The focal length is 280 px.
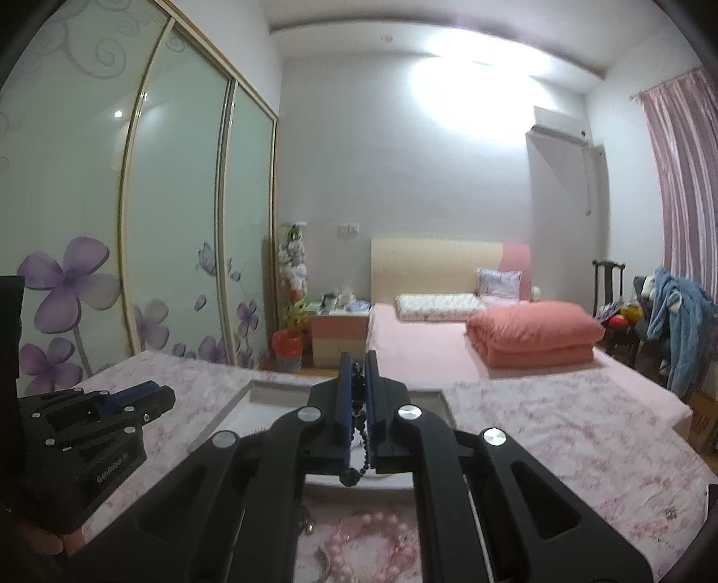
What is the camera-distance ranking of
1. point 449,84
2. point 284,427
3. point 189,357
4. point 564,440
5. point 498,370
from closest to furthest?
1. point 284,427
2. point 564,440
3. point 498,370
4. point 189,357
5. point 449,84

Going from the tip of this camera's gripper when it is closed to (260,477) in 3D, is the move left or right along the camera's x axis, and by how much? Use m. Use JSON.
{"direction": "left", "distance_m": 0.024}

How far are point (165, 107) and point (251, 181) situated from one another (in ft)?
3.46

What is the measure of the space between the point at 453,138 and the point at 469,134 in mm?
182

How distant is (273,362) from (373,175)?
184.3cm

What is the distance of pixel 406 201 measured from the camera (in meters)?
2.29

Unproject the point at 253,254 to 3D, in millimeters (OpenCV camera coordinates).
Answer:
(-824, -301, 2063)

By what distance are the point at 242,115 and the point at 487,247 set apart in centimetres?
227.8

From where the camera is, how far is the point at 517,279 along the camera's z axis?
7.083 feet

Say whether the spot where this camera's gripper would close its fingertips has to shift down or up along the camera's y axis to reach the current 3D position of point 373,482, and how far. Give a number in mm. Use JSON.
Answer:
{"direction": "down", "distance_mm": 183}

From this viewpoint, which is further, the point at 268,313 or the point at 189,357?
the point at 268,313

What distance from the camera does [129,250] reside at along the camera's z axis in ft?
2.73

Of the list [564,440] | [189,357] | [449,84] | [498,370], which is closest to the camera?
[564,440]

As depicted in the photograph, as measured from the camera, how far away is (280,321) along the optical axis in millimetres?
2460

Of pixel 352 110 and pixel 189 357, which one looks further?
pixel 352 110

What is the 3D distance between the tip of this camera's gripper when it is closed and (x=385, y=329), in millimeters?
1667

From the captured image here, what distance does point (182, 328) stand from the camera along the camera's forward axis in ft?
4.06

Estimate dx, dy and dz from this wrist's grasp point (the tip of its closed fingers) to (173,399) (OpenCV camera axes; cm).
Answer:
(-14.0, 4.4, 3.4)

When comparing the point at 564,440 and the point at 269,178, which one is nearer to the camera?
the point at 564,440

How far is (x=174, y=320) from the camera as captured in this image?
1.17 metres

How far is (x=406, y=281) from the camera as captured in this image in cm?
232.0

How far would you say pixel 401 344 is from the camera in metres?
1.53

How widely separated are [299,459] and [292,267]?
2.26 meters

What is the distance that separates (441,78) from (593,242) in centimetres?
235.4

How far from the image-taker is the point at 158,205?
3.263 feet

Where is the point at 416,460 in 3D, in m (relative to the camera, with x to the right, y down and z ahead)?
(0.016, 0.046, 0.065)

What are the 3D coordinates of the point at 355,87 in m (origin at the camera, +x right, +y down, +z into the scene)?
(-0.028, -1.995, 2.141)
